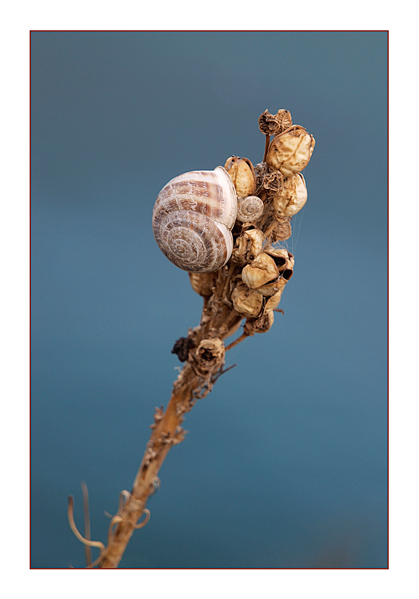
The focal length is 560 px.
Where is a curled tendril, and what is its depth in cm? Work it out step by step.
Location: (82, 538)
Endpoints: (68, 496), (99, 562)
Apparent size = √((99 - 68)² + (562 - 496)²) = 73 px
Actual size ≈ 2.1 cm
Distance = focal length · actual size / apparent size = 560 · 2.1 / 73 = 16.1 cm
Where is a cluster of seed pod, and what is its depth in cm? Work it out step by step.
Location: (240, 222)
Endpoints: (209, 297), (282, 109)
Apparent size = √((282 - 209)² + (297 - 109)²) = 202 px
Actual size ≈ 4.5 cm
Distance = focal length · actual size / apparent size = 560 · 4.5 / 202 = 12.5 cm
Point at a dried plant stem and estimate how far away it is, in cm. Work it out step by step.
Location: (220, 315)
Endpoints: (107, 567), (300, 128)
Apparent size = √((300 - 107)² + (567 - 128)²) = 480 px
Actual size ≈ 11.8 cm
Distance = focal length · actual size / apparent size = 560 · 11.8 / 480 = 13.8 cm
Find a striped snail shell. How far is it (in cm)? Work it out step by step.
Location: (196, 220)
Endpoints: (189, 271), (203, 171)
Apparent size = √((203 - 189)² + (271 - 171)²) = 101 px
Actual size ≈ 2.2 cm
Distance = focal length · actual size / apparent size = 560 · 2.2 / 101 = 12.2 cm
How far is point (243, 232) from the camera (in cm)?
12.9
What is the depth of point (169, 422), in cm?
15.5
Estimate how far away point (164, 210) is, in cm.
12.6
